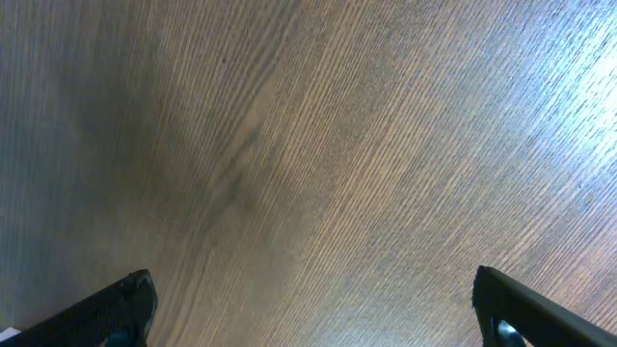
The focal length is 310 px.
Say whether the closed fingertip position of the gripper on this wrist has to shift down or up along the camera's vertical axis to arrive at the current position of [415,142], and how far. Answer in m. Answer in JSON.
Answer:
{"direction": "up", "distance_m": 0.053}

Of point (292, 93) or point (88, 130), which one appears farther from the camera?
point (88, 130)

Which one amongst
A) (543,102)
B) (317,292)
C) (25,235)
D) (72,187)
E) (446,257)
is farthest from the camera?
(25,235)

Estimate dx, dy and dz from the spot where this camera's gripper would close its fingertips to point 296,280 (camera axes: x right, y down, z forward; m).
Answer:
(-0.007, 0.048, 0.144)

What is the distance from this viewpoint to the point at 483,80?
0.570 feet

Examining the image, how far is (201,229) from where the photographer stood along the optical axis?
0.804 ft

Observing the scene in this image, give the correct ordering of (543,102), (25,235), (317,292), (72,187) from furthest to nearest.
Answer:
(25,235) → (72,187) → (317,292) → (543,102)

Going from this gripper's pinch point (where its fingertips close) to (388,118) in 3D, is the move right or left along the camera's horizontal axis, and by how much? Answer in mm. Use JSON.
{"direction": "right", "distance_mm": 51}

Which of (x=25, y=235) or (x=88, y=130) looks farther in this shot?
(x=25, y=235)

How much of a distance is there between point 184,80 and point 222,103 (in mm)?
31

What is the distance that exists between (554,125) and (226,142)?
200mm

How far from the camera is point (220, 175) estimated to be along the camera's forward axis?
0.748 feet

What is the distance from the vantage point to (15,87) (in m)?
0.247

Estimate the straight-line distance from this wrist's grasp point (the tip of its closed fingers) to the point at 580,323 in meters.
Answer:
0.064

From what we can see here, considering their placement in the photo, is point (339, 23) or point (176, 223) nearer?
point (339, 23)

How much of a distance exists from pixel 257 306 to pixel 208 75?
0.598 ft

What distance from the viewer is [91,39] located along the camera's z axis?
0.723ft

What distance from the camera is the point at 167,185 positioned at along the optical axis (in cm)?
24.1

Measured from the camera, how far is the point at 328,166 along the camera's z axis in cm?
20.8

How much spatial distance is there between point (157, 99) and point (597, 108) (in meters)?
0.268

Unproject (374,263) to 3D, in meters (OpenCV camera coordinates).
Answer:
(0.048, 0.064, 0.220)

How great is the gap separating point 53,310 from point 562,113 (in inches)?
17.98

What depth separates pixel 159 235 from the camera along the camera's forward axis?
256 millimetres

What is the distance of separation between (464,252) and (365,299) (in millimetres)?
77

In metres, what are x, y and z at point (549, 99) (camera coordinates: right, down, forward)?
(0.134, -0.040, 0.169)

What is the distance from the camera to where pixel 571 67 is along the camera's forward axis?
16.3 centimetres

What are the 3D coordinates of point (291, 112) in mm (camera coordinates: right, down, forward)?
(-9, -39, 203)
